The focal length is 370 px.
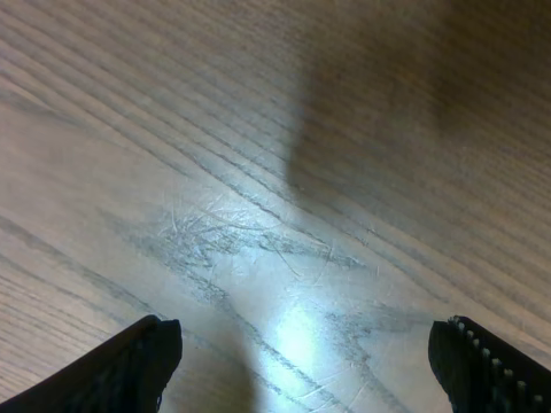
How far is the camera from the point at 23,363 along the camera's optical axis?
0.717 feet

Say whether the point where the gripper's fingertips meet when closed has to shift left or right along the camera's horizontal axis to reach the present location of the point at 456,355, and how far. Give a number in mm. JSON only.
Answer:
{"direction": "right", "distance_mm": 37}

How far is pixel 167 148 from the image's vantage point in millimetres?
172

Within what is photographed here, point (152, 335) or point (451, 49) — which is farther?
point (451, 49)

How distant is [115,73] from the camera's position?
0.549 ft

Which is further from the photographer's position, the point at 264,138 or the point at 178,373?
the point at 178,373

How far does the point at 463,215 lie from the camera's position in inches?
6.20

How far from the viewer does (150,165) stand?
0.175 meters

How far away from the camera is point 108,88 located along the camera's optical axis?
0.556 ft

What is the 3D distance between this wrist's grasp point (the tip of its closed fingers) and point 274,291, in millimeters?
87

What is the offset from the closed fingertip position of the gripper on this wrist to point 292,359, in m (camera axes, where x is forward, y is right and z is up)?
(0.095, 0.002, -0.045)

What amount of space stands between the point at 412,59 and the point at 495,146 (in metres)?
0.050

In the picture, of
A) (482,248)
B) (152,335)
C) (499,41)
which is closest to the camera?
(152,335)

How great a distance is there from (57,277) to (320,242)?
137 mm

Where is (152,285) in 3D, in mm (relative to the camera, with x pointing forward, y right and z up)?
(192, -61, -39)

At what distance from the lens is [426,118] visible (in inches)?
5.91

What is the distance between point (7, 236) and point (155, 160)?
0.091m

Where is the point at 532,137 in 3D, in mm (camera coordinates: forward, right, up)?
(145, 106, 29)

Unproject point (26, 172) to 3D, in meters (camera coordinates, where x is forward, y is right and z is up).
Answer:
(0.187, -0.118, 0.016)

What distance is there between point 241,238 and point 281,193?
1.15 inches

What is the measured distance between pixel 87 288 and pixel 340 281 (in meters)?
0.129

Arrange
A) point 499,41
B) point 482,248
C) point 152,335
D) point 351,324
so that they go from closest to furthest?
point 152,335, point 499,41, point 482,248, point 351,324

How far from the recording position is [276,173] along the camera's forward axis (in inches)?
6.56

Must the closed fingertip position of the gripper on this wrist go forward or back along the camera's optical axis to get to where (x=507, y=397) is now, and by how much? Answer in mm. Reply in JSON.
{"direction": "back", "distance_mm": 29}

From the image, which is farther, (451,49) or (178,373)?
(178,373)

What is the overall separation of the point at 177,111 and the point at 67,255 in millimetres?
95

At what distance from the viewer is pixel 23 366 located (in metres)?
0.219
